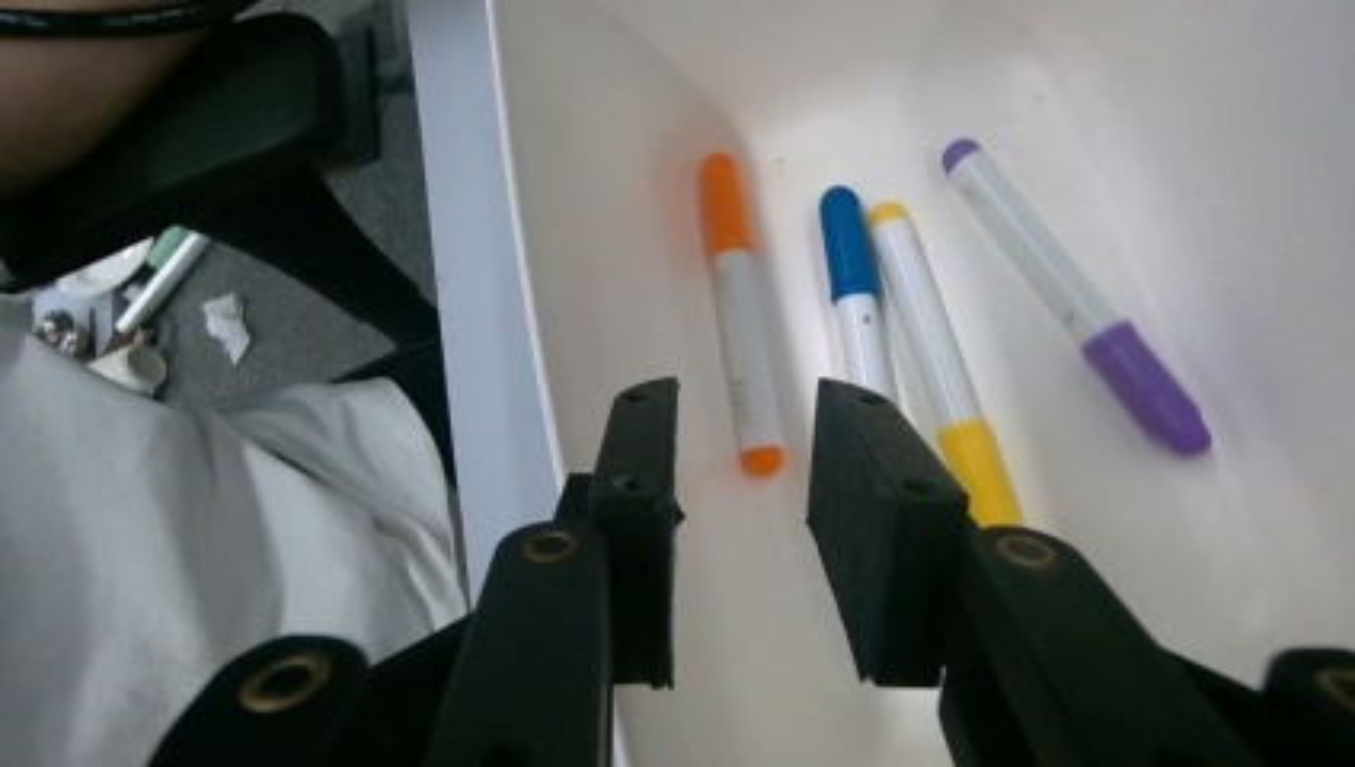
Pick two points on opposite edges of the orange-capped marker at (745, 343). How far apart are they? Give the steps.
Real size ≈ 12.9 cm
Edges: (717, 154), (765, 473)
Size in the image = √((765 − 717)² + (473 − 154)²) = 323 px
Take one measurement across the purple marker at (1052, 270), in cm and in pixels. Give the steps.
Real size ≈ 13.6 cm
Edges: (951, 144), (1197, 451)
Size in the image = √((1197 − 951)² + (451 − 144)²) = 393 px
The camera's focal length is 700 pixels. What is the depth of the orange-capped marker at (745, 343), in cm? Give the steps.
Depth = focal length × real size ÷ size in the image = 700 × 12.9 ÷ 323 = 28.0 cm
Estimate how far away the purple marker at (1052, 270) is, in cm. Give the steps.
Depth = focal length × real size ÷ size in the image = 700 × 13.6 ÷ 393 = 24.2 cm
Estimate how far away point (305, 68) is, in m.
0.35
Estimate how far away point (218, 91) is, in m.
0.35
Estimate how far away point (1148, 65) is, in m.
0.24
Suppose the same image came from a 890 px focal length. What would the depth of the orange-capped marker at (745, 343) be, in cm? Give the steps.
Depth = focal length × real size ÷ size in the image = 890 × 12.9 ÷ 323 = 35.5 cm
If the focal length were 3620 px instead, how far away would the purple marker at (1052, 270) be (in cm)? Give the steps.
Depth = focal length × real size ÷ size in the image = 3620 × 13.6 ÷ 393 = 125.3 cm
